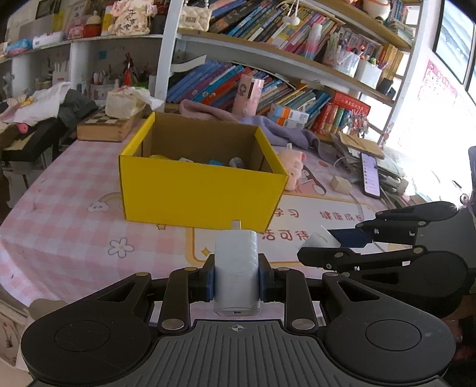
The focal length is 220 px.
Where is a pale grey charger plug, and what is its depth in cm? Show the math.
Pixel: (236, 253)
Edges: (215, 269), (258, 267)
Apparent span = √((258 − 215)² + (269 − 267)²) = 43 px
Real span ≈ 2.2 cm
Distance = focal length × real span ÷ apparent span = 220 × 2.2 ÷ 43 = 11.3 cm
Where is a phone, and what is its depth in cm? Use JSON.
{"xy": [370, 176], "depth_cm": 63.2}
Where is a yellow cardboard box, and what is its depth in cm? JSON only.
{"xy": [202, 193], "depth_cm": 30.6}
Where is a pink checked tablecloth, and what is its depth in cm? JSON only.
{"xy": [74, 214], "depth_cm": 29.6}
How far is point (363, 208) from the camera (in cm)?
53.8
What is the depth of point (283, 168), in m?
0.32
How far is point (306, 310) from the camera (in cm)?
6.6
